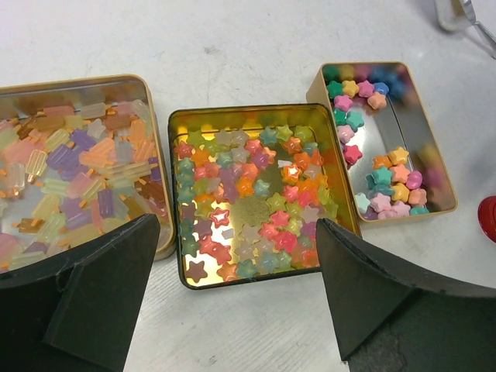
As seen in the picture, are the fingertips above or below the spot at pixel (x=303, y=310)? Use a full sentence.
The fingertips appear above the spot at pixel (x=303, y=310) in the picture.
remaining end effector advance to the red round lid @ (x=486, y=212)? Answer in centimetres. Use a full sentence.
The approach-axis offset between the TCP and the red round lid @ (x=486, y=212) is 13.2 centimetres.
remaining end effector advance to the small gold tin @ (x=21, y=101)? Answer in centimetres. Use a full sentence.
The approach-axis offset between the TCP and the small gold tin @ (x=21, y=101) is 17.9 centimetres.
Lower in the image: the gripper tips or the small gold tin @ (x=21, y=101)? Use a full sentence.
The gripper tips are lower in the image.
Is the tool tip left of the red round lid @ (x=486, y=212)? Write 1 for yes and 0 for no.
1
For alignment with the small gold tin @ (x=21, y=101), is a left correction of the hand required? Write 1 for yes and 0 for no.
1
